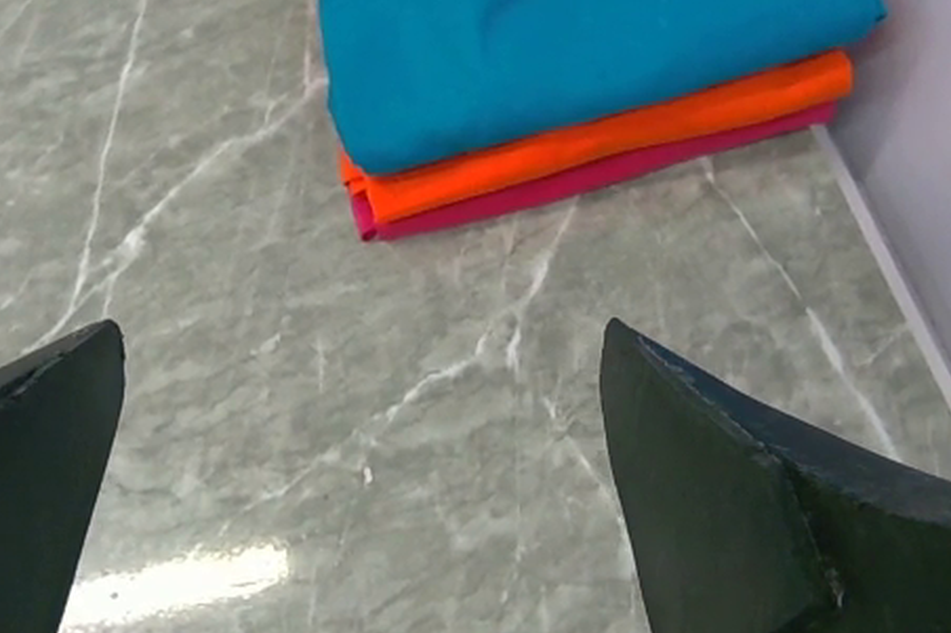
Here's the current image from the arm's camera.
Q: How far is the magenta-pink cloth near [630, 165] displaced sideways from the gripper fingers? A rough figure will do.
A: 0.13 m to the right to line up with the magenta-pink cloth near [630, 165].
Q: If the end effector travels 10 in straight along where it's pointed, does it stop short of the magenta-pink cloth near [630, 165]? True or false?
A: False
